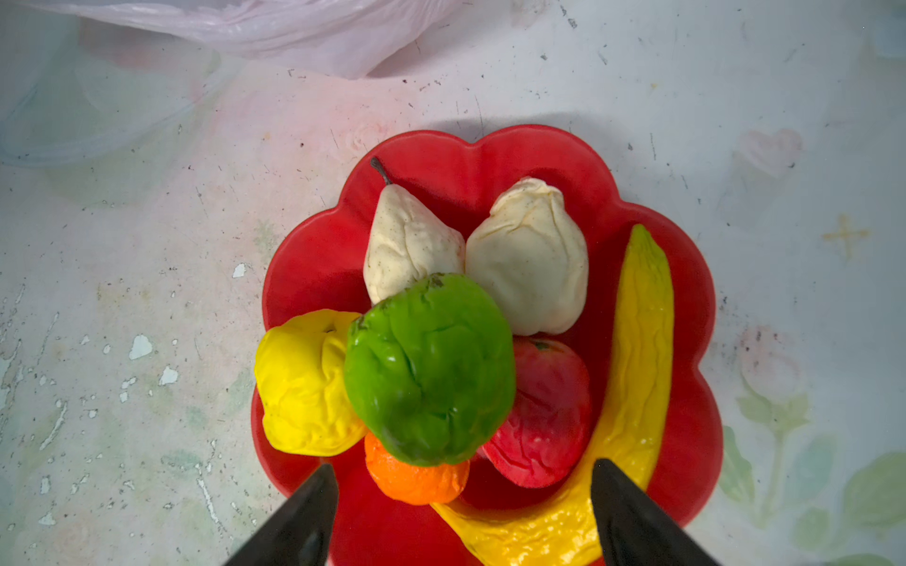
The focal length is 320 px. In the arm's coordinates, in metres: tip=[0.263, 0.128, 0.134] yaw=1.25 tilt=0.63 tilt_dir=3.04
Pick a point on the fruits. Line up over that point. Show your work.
Fruits: at (431, 368)
Spot straight below the gripper: (465, 448)
Gap right in the image: about -0.011 m
Gap up in the image: about 0.027 m
Image right, in the arm's axes = (cos(yaw), sin(yaw)) = (cos(1.25), sin(1.25)) = (0.315, 0.949)
Image up, in the arm's axes = (-sin(yaw), cos(yaw)) = (-0.949, 0.315)
Move = gap right * image right + gap up * image up = -0.011 * (0.315, 0.949) + 0.027 * (-0.949, 0.315) = (-0.029, -0.002) m
Goal = tip + move = (0.263, 0.128) + (-0.029, -0.002) = (0.234, 0.126) m
Distance to move = sqrt((-0.029)^2 + (-0.002)^2) = 0.029 m
Lined up before the move (within 0.02 m)? 0.029 >= 0.02, so no
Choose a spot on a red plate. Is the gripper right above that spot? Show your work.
Red plate: at (313, 254)
Spot straight below the gripper: (465, 448)
Gap right in the image: about -0.106 m
Gap up in the image: about 0.086 m
Image right, in the arm's axes = (cos(yaw), sin(yaw)) = (cos(1.25), sin(1.25)) = (0.315, 0.949)
Image up, in the arm's axes = (-sin(yaw), cos(yaw)) = (-0.949, 0.315)
Move = gap right * image right + gap up * image up = -0.106 * (0.315, 0.949) + 0.086 * (-0.949, 0.315) = (-0.115, -0.074) m
Goal = tip + move = (0.263, 0.128) + (-0.115, -0.074) = (0.148, 0.054) m
Distance to move = sqrt((-0.115)^2 + (-0.074)^2) = 0.137 m
Lined up (within 0.02 m)? 0.137 >= 0.02, so no
